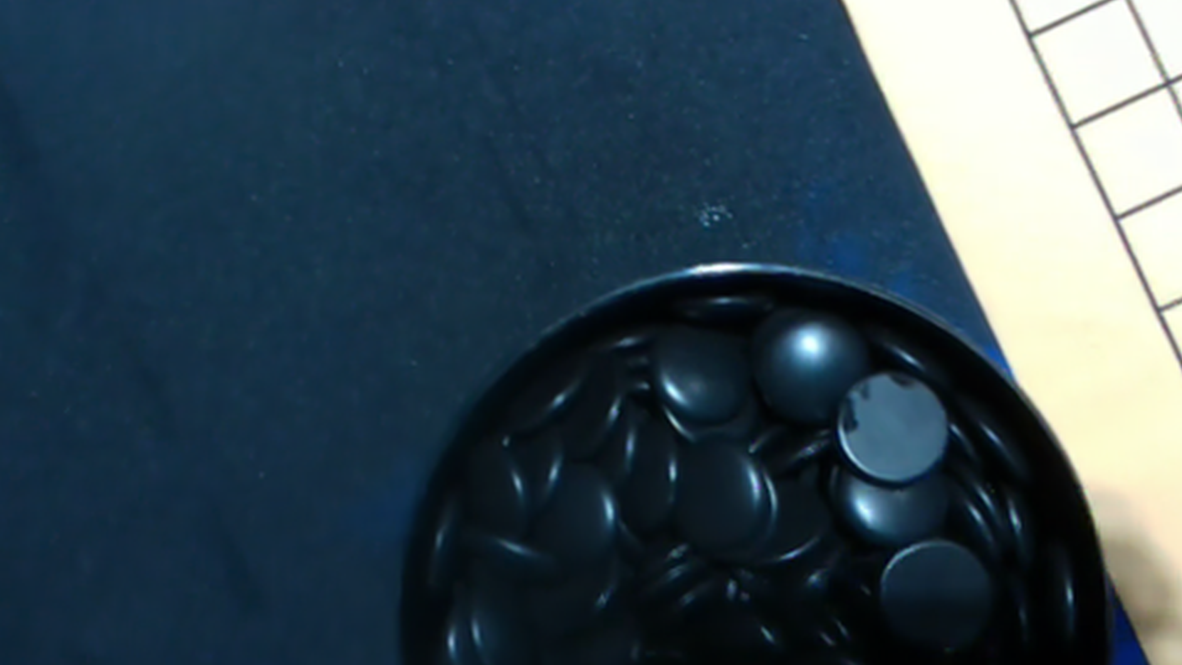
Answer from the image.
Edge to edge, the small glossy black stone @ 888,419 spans 0.8 in.
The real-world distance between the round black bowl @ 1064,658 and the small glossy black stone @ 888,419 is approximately 2.1 in.
